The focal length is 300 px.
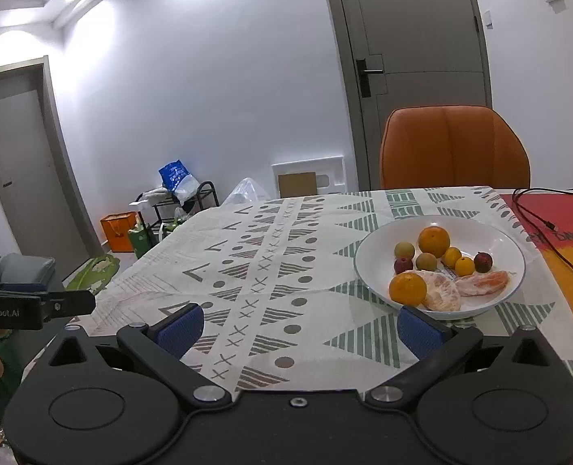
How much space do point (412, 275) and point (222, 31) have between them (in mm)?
1939

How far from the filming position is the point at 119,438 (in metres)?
0.04

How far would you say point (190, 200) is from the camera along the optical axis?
2.04m

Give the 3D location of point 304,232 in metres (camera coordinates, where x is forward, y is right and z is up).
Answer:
(0.496, 0.029, -0.001)

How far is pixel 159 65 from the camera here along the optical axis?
1779 millimetres

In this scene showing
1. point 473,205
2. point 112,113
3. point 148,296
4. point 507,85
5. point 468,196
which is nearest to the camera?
point 148,296

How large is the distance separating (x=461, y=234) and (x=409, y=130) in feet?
1.69

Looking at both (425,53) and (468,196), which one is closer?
(468,196)

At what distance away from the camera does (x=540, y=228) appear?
1.207 ft

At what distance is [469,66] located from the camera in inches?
51.76

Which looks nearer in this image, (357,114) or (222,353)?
(222,353)

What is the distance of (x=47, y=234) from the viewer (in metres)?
2.05

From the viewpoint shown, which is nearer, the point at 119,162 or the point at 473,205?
the point at 473,205

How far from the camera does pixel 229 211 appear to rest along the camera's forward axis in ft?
2.28

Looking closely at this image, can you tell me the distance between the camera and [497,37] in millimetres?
1035

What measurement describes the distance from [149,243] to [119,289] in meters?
1.96

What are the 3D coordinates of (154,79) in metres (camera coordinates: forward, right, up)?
(1.836, -0.957, 1.097)

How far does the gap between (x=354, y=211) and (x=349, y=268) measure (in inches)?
7.18

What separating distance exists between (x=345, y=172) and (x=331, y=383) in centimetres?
169.4

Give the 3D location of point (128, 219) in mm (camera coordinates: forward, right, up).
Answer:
(2267, -1312, 105)

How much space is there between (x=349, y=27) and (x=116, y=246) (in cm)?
253.9

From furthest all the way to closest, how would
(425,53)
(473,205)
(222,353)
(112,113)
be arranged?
(112,113), (425,53), (473,205), (222,353)

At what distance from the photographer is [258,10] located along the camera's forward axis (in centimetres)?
148.1
